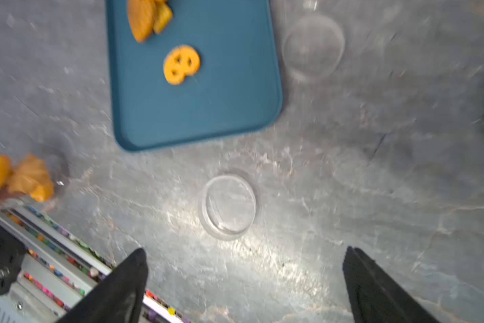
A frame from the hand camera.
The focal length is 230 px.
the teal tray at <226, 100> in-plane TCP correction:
left 2.4 centimeters, then up 0.0 centimeters
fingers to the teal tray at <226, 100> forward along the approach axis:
19.5 centimeters
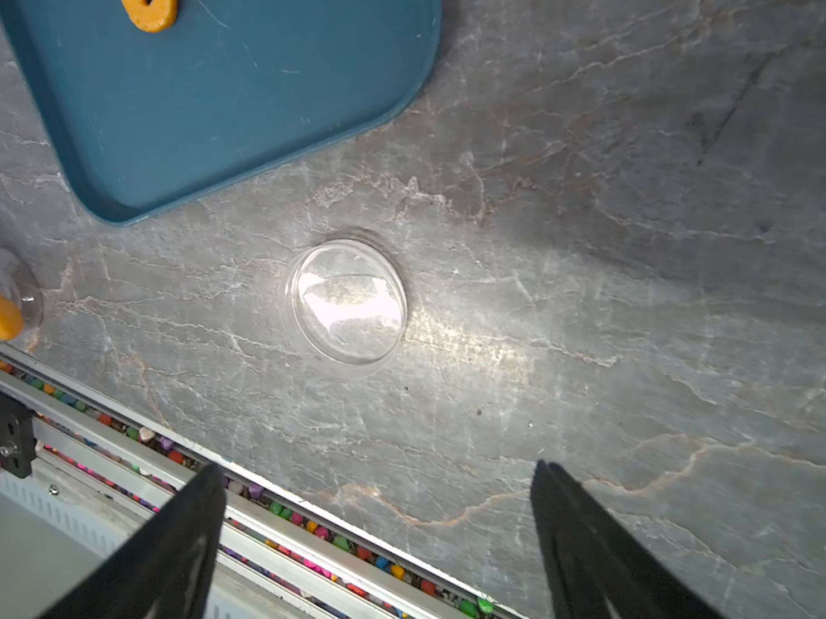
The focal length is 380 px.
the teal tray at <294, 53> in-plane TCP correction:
left 3.8 centimeters, then up 9.6 centimeters
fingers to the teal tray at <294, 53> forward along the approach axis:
12.4 centimeters
